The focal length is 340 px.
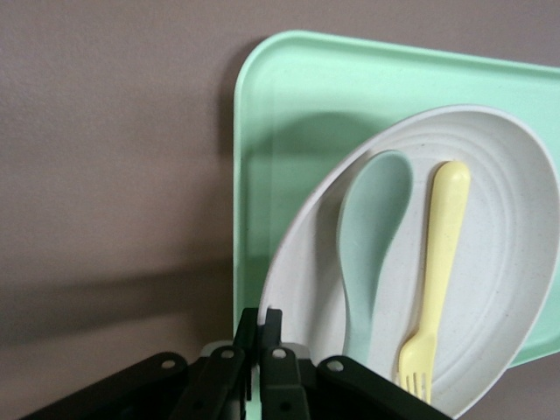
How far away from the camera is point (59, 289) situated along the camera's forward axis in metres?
0.17

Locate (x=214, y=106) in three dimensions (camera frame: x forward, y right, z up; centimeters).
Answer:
(17.2, -3.5, 5.5)

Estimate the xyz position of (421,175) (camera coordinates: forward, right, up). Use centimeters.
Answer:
(18.7, 7.7, 2.1)

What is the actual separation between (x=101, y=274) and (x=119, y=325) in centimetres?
3.2

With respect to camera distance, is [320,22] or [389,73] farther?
[389,73]

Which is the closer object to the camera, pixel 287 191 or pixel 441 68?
pixel 287 191

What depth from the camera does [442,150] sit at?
18.4 cm

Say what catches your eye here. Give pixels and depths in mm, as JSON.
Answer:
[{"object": "fork", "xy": [439, 253], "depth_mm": 202}, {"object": "plate", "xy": [507, 262], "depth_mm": 221}, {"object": "tray", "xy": [289, 115], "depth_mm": 184}]

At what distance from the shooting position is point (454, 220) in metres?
0.20

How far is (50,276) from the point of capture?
16.5cm

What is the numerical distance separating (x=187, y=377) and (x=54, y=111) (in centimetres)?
12.7

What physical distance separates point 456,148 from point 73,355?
235 mm

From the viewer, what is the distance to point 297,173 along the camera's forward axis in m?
0.20

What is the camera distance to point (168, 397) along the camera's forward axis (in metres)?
0.11

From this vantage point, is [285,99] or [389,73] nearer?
[285,99]

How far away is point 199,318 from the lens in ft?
0.66

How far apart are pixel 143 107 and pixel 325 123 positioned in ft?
0.32

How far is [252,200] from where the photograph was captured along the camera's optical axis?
18.8 centimetres
